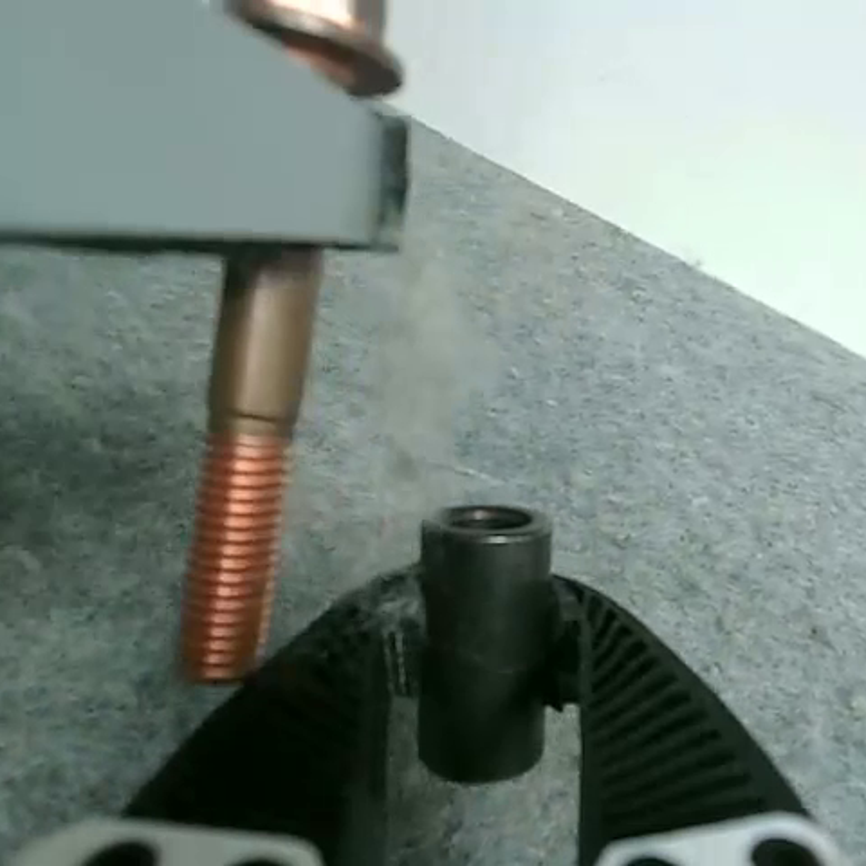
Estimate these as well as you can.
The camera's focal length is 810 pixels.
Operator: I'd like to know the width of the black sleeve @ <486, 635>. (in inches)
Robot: 0.7
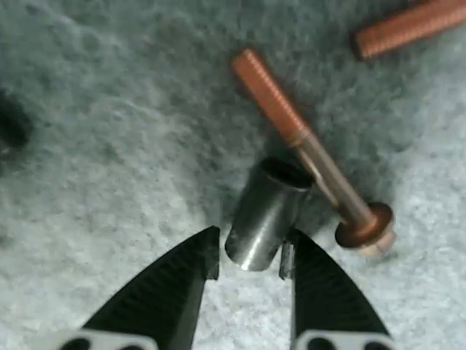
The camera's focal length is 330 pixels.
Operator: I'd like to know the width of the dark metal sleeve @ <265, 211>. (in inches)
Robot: 0.8
